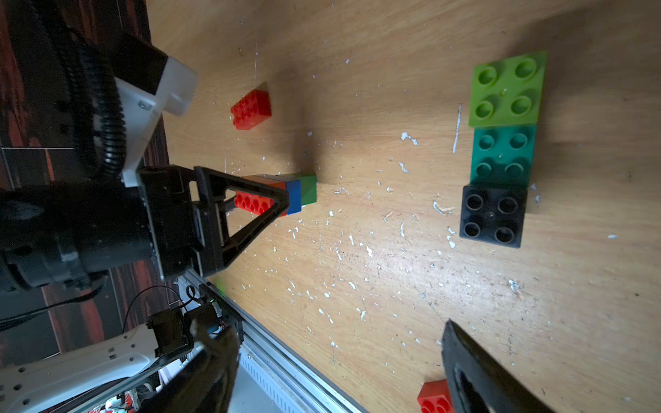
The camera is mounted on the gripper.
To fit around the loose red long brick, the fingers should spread 4 cm.
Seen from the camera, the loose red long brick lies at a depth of 31 cm.
